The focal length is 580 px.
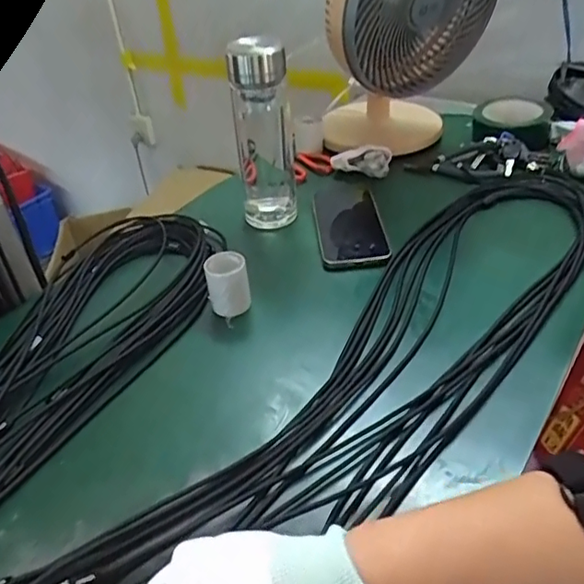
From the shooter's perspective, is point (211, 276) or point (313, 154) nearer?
point (211, 276)

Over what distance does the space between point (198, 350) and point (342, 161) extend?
375mm

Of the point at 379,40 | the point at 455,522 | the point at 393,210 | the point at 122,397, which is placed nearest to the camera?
the point at 455,522

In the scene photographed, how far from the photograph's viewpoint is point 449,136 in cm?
88.7

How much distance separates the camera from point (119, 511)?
40.8 centimetres

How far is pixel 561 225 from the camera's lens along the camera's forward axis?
67.7cm

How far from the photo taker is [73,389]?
0.51m

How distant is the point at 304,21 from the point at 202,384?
0.96 m

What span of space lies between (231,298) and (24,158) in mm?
1859

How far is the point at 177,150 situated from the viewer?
173.6 cm

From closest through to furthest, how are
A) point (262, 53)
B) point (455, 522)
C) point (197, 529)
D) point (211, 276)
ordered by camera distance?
point (455, 522) → point (197, 529) → point (211, 276) → point (262, 53)

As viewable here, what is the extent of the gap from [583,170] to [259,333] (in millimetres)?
467

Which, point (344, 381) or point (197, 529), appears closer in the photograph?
point (197, 529)

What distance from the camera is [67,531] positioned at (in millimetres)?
398

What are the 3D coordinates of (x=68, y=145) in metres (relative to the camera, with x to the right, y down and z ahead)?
(-0.752, -0.495, 1.948)

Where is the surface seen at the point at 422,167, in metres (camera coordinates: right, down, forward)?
(0.177, -0.169, 0.784)

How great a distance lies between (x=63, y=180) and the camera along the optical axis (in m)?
2.07

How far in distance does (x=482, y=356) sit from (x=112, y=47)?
1.58m

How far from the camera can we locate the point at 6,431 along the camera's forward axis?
470 millimetres

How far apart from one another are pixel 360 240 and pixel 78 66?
59.04 inches

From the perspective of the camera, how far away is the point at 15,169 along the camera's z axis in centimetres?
216.3

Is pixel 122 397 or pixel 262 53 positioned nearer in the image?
pixel 122 397

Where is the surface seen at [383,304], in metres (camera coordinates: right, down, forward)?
(0.089, 0.012, 0.564)
